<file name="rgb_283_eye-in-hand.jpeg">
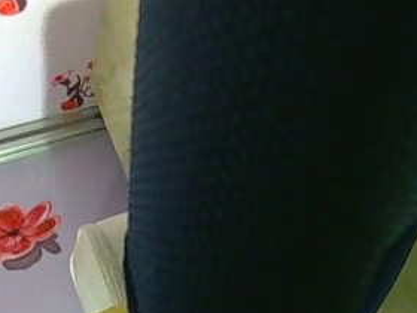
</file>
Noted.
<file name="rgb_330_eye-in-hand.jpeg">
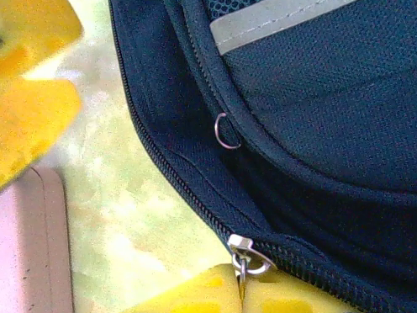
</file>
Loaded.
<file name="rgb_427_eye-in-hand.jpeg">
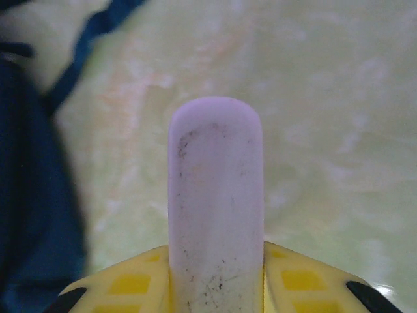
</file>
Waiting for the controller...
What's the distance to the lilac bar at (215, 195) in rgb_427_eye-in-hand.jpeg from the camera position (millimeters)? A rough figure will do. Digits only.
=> 70
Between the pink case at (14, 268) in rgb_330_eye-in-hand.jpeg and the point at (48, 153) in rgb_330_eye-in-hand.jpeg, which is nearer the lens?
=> pink case at (14, 268) in rgb_330_eye-in-hand.jpeg
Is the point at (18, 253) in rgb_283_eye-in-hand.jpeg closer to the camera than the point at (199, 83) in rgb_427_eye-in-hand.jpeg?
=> no
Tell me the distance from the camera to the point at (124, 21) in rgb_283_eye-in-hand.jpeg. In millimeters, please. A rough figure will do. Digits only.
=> 570
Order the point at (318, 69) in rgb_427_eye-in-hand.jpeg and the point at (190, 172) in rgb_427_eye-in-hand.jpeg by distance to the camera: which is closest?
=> point at (190, 172) in rgb_427_eye-in-hand.jpeg
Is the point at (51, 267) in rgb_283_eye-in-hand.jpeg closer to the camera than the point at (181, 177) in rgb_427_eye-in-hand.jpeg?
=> no
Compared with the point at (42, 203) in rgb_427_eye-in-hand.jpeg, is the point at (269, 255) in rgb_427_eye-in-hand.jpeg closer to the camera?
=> yes
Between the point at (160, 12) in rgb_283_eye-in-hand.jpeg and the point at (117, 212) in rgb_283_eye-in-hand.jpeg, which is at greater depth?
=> point at (117, 212) in rgb_283_eye-in-hand.jpeg
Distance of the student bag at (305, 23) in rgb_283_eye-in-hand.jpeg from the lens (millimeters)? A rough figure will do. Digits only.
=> 51
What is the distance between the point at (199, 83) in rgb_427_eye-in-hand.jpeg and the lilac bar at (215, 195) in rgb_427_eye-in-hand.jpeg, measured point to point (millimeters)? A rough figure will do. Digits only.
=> 117
